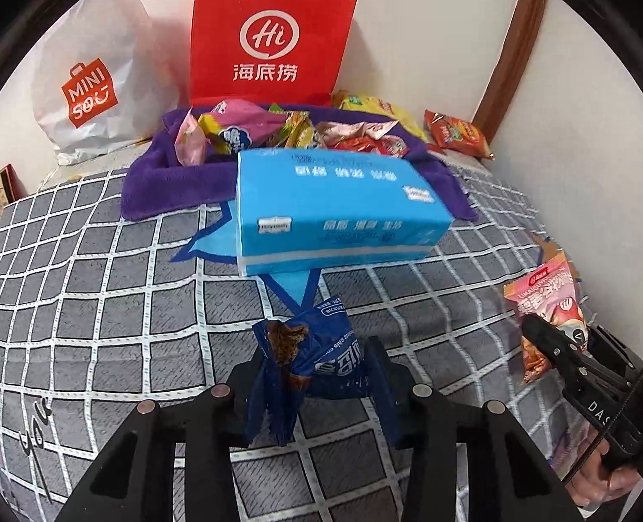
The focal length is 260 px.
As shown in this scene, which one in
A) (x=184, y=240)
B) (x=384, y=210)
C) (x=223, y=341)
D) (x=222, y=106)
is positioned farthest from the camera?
(x=222, y=106)

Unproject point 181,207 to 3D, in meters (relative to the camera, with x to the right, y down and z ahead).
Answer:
(-0.126, -0.050, 0.204)

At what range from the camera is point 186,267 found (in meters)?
0.168

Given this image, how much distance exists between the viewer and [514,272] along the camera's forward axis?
0.779ft

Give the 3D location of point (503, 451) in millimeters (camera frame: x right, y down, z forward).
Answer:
(48, 49, 40)

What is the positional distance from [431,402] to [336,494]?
0.089 meters

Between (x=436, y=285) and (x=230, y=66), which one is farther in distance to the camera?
(x=230, y=66)

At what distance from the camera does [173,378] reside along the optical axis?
117mm

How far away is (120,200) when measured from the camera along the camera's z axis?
0.195 metres

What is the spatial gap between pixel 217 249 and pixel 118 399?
129mm

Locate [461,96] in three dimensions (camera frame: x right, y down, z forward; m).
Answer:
(0.364, -0.441, 0.498)

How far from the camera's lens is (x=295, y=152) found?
18.2cm

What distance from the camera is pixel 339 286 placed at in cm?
18.4

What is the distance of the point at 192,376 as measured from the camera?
121mm

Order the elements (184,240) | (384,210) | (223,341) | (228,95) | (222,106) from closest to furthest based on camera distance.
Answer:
(223,341) → (384,210) → (184,240) → (222,106) → (228,95)

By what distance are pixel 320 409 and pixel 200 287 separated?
0.358ft

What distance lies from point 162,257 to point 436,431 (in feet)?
0.652

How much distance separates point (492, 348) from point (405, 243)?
115 mm

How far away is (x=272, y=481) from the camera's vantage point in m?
0.092

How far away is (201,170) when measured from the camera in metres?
0.192

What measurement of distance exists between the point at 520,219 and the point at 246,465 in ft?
1.618

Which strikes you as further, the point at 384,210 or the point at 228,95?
the point at 228,95

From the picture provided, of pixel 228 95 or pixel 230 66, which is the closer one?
pixel 230 66
